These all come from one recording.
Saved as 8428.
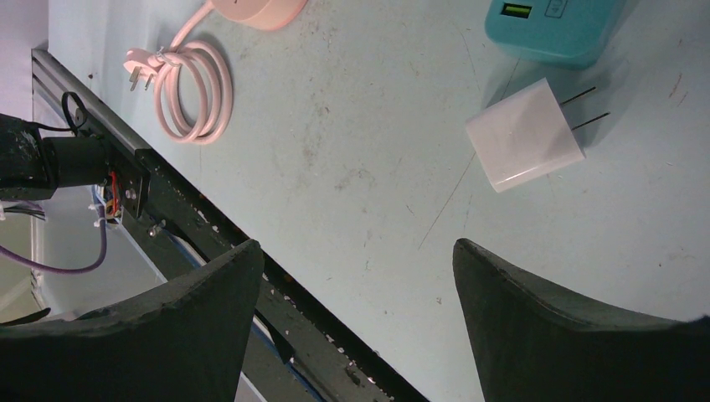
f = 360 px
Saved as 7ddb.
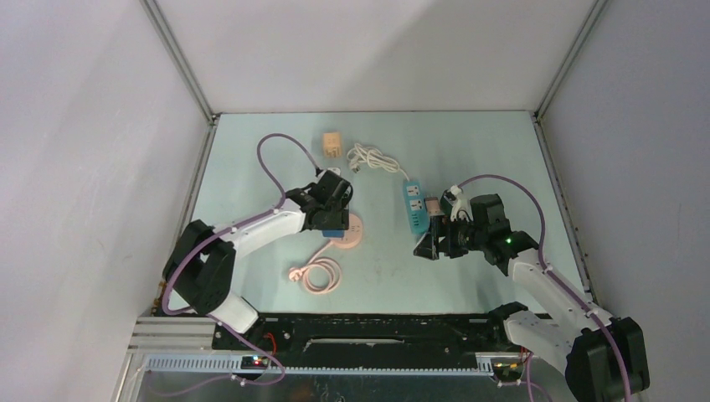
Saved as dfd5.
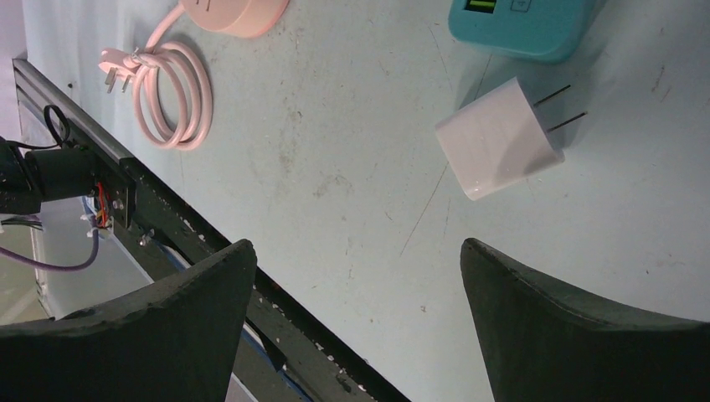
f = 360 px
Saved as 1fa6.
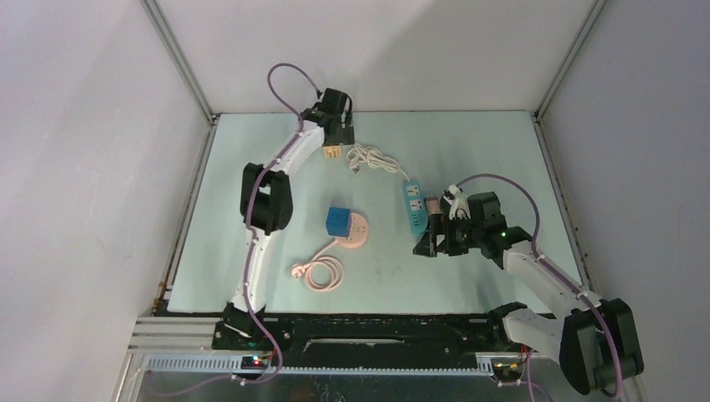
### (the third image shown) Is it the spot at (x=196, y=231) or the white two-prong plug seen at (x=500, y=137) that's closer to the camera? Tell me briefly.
The white two-prong plug seen at (x=500, y=137).

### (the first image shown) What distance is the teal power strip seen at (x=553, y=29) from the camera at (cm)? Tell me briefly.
It's roughly 15 centimetres from the lens.

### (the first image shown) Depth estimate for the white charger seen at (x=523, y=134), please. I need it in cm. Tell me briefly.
Roughly 17 centimetres.

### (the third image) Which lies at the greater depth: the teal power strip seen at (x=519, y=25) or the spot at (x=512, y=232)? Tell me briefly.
The spot at (x=512, y=232) is further.

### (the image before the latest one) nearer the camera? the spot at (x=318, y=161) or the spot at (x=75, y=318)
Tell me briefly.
It's the spot at (x=75, y=318).

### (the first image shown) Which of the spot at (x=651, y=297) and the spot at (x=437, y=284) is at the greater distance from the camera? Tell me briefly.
That would be the spot at (x=437, y=284).

